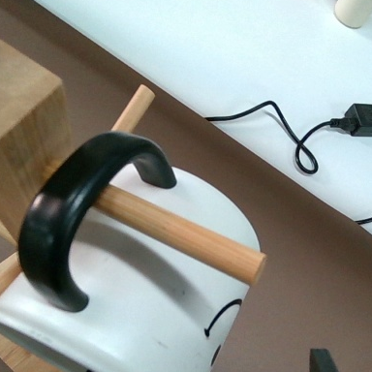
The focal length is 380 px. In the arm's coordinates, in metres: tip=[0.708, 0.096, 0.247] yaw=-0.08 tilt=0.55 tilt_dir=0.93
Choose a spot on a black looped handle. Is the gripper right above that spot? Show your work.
Black looped handle: pixel (72, 212)
Going straight down, the gripper lands at: (217, 363)
Error right in the image ≈ -0.058 m
Error up in the image ≈ 0.037 m
Image right, in the arm's axes = (cos(yaw), sin(yaw)) = (cos(-0.08), sin(-0.08)) = (0.997, -0.080)
Image up, in the arm's axes = (-sin(yaw), cos(yaw)) = (0.080, 0.997)
Move = error right · image right + error up · image up = -0.058 · (0.997, -0.080) + 0.037 · (0.080, 0.997) = (-0.055, 0.042) m
Goal = tip + move = (0.708, 0.096) + (-0.055, 0.042) = (0.653, 0.138) m
Distance to move = √((-0.055)² + 0.042²) = 0.069 m
Lined up (within 0.02 m)? 0.069 ≥ 0.02, so no
